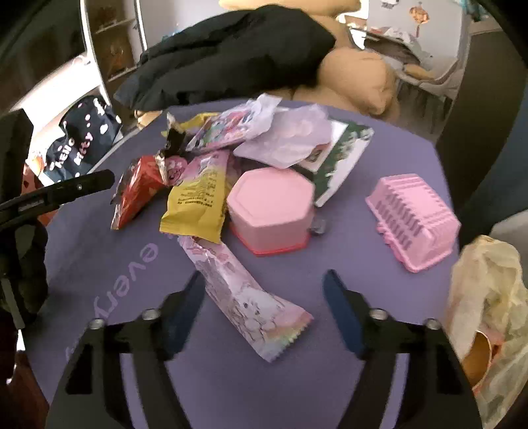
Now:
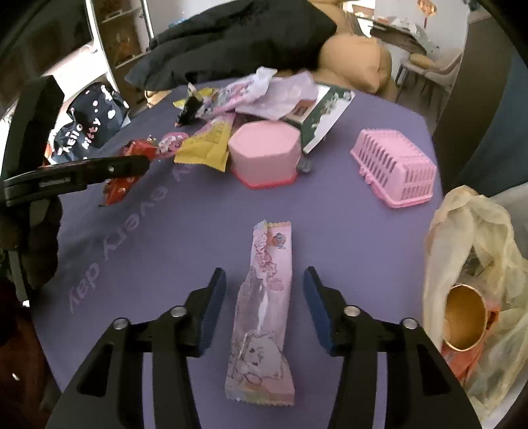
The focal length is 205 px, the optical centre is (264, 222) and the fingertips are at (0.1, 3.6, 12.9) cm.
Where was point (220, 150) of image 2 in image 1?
[214, 216]
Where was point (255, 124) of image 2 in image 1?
[259, 173]
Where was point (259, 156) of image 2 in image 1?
[266, 225]
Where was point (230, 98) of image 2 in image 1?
[226, 131]
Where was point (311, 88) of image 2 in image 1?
[324, 124]
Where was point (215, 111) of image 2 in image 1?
[208, 147]
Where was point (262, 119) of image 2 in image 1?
[267, 166]
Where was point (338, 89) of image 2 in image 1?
[356, 126]
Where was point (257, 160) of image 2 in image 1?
[264, 228]
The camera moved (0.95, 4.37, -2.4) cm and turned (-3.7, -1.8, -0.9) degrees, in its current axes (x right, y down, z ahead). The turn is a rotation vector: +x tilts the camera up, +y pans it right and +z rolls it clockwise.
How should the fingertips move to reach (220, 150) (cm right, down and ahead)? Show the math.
Match in image 1: (214, 216)
Lens distortion: too large to triangulate
Depth ≈ 16.7 cm
Right of the camera ≈ -3.8 cm
Down from the camera ≈ -6.2 cm
Offset = (right, down, depth) - fingertips = (-3.8, -6.2, 16.7) - (0.1, 3.6, 12.9) = (-3.9, -9.8, 3.8) cm
If I closed now, would that point be between the fingertips? no
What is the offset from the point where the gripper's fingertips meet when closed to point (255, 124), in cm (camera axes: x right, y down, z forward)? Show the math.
Match in image 1: (259, 173)
Lens distortion: too large to triangulate
Depth ≈ 17.6 cm
Right of the camera ≈ -0.8 cm
Down from the camera ≈ -9.1 cm
Offset = (right, down, depth) - fingertips = (-0.8, -9.1, 17.6) - (0.1, 3.6, 12.9) = (-0.9, -12.7, 4.7) cm
If I closed now, would that point be between the fingertips? no
